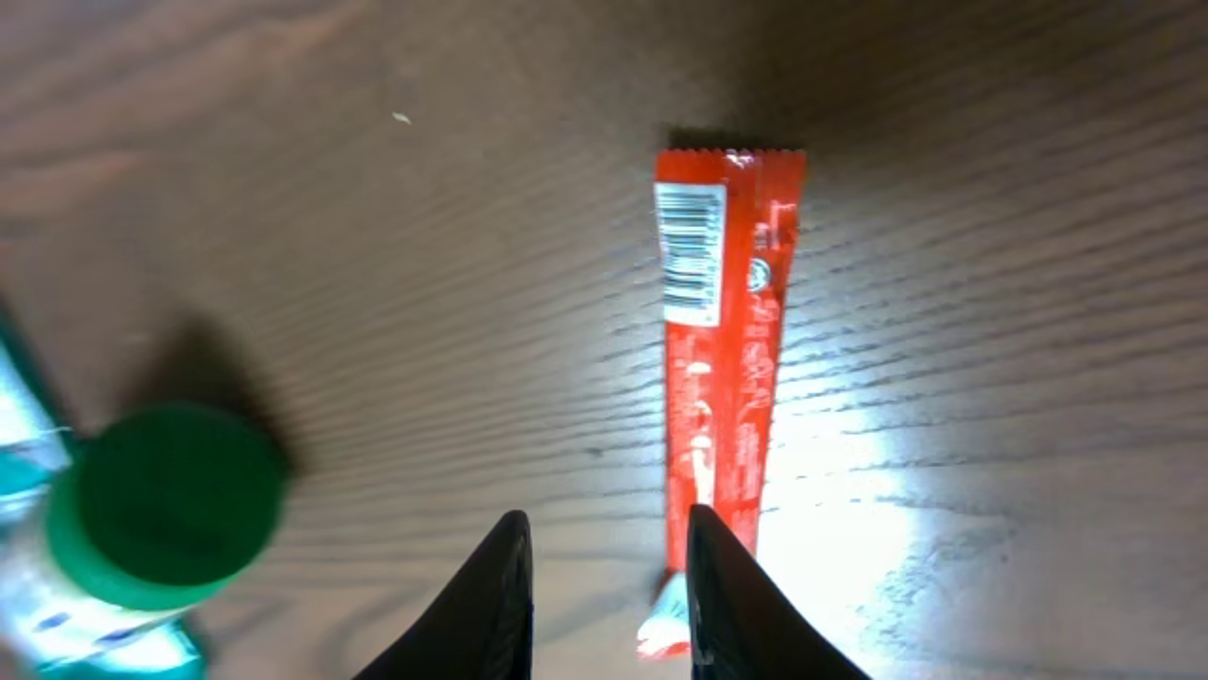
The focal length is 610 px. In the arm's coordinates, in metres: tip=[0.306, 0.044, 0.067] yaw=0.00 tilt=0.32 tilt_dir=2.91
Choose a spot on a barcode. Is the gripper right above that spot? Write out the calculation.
Barcode: pixel (689, 204)
Going straight down, the gripper lands at: (681, 385)
Gap right in the picture ~ -0.001 m
Gap up in the picture ~ 0.045 m
Picture right, in the arm's axes = (cos(yaw), sin(yaw)) = (cos(0.00), sin(0.00)) = (1.000, 0.000)
Picture up, in the arm's axes = (-sin(yaw), cos(yaw)) = (0.000, 1.000)
Move = gap right * picture right + gap up * picture up = -0.001 * (1.000, 0.000) + 0.045 * (0.000, 1.000) = (-0.001, 0.045) m
New position = tip + move = (0.306, 0.044) + (-0.001, 0.045) = (0.305, 0.089) m
Distance to move = sqrt((-0.001)**2 + 0.045**2) = 0.045 m
Lined up (within 0.02 m)? 0.045 >= 0.02, so no
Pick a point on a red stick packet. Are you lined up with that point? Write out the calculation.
Red stick packet: pixel (727, 191)
Going straight down, the gripper lands at: (681, 385)
Gap right in the picture ~ 0.008 m
Gap up in the picture ~ 0.048 m
Picture right, in the arm's axes = (cos(yaw), sin(yaw)) = (cos(0.00), sin(0.00)) = (1.000, 0.000)
Picture up, in the arm's axes = (-sin(yaw), cos(yaw)) = (0.000, 1.000)
Move = gap right * picture right + gap up * picture up = 0.008 * (1.000, 0.000) + 0.048 * (0.000, 1.000) = (0.008, 0.048) m
New position = tip + move = (0.306, 0.044) + (0.008, 0.048) = (0.314, 0.092) m
Distance to move = sqrt(0.008**2 + 0.048**2) = 0.049 m
Lined up (within 0.02 m)? 0.049 >= 0.02, so no
